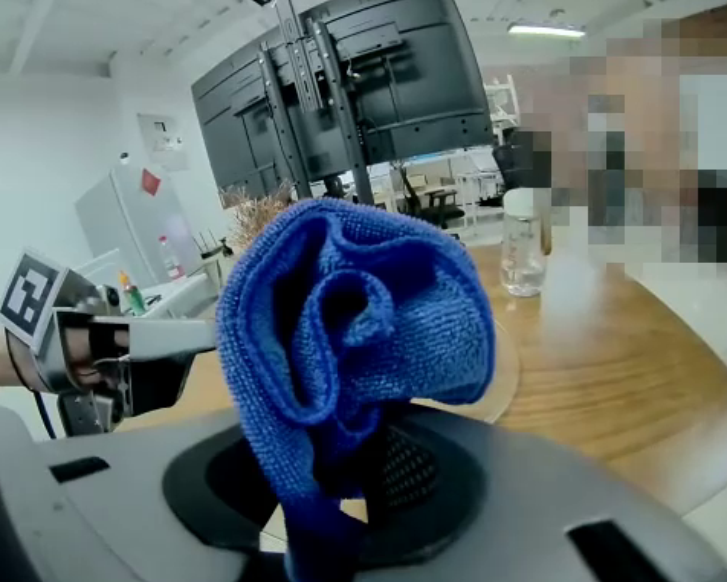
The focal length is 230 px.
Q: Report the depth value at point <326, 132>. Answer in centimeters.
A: The depth is 70.1 centimeters.
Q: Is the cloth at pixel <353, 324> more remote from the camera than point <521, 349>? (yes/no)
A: no
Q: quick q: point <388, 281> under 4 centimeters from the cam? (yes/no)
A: no
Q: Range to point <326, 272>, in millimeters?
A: 68 millimeters or so.
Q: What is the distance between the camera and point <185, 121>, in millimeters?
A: The camera is 1644 millimeters from point <185, 121>.
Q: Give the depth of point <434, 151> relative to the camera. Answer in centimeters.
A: That's 66.7 centimeters.
